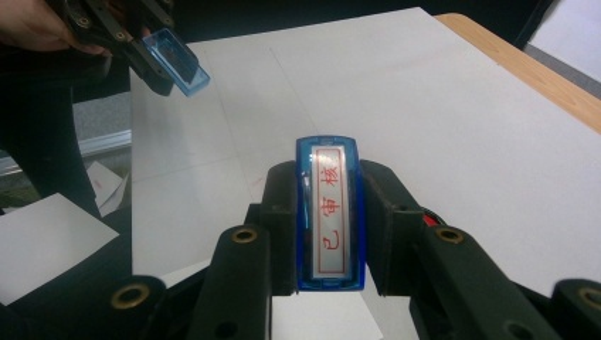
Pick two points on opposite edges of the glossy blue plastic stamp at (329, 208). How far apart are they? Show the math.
Real span ≈ 4.4 cm
Endpoints: (329, 136), (331, 289)
Span in the image = sqrt((331 - 329)^2 + (289 - 136)^2) = 153 px
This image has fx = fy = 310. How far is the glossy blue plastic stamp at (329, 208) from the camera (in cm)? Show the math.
Depth = focal length * real span / span in the image = 310 * 4.4 / 153 = 8.9 cm
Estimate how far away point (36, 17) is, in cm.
23.3
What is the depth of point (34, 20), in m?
0.234
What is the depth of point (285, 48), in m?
0.460
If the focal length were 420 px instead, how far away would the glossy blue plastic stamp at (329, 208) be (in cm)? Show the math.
Depth = focal length * real span / span in the image = 420 * 4.4 / 153 = 12.1 cm
